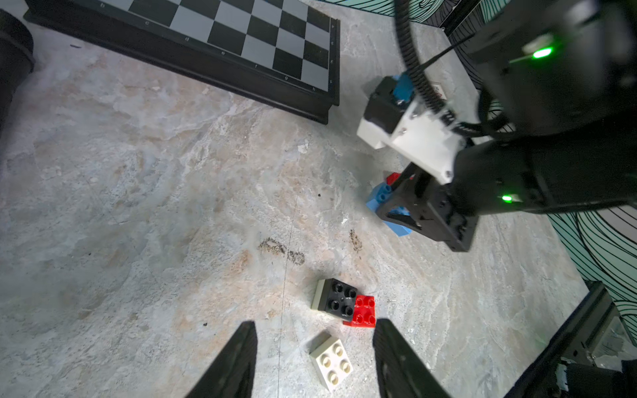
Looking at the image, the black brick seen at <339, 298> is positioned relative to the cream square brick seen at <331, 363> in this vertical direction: up.
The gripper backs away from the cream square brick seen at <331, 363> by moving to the left.
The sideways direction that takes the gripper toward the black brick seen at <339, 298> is right.
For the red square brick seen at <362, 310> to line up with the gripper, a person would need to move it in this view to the left.
